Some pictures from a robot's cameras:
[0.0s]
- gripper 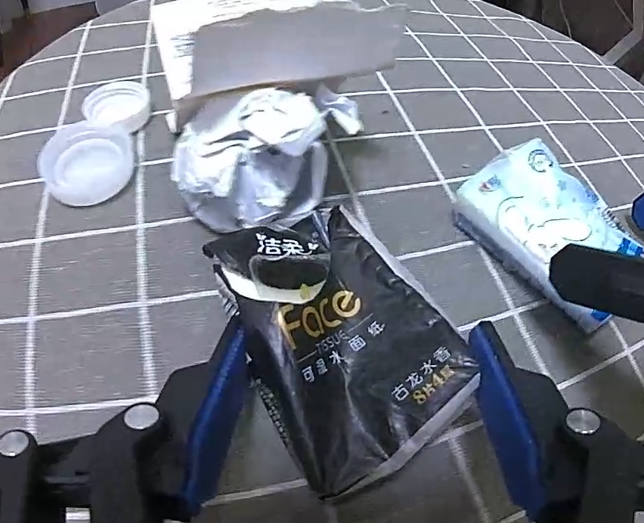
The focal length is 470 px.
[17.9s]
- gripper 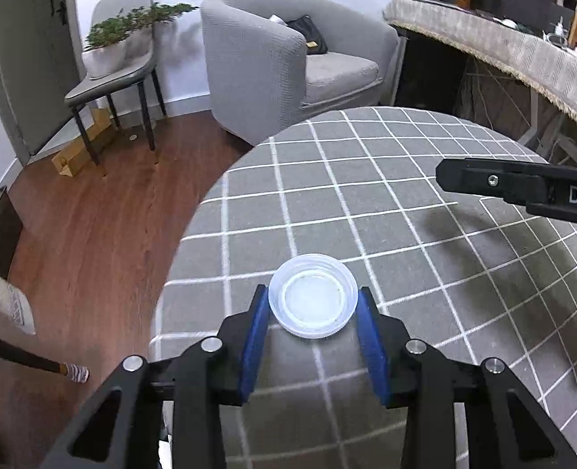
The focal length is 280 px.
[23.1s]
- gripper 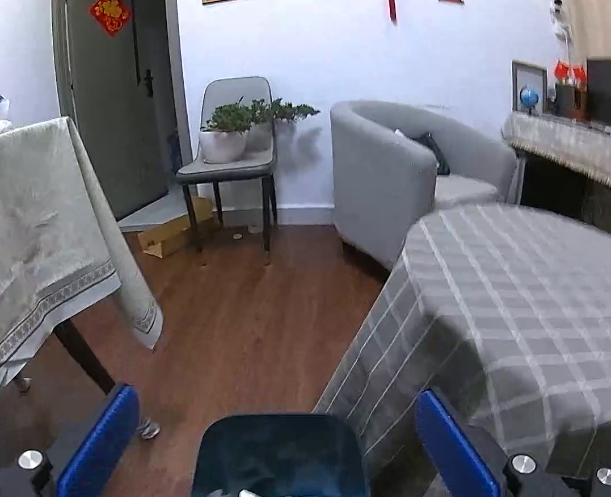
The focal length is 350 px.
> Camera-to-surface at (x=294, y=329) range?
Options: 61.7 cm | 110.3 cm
110.3 cm
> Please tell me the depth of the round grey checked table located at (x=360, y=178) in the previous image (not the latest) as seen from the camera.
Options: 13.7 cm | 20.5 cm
20.5 cm
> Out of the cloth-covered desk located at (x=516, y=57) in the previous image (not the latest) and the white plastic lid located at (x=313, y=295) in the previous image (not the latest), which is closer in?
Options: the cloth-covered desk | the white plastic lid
the white plastic lid
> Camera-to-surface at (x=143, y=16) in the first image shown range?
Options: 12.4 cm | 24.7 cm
24.7 cm
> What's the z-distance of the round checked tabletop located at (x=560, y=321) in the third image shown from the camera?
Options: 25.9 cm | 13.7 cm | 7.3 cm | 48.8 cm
25.9 cm
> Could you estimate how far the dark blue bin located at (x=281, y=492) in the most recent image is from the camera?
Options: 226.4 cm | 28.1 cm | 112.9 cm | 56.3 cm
56.3 cm
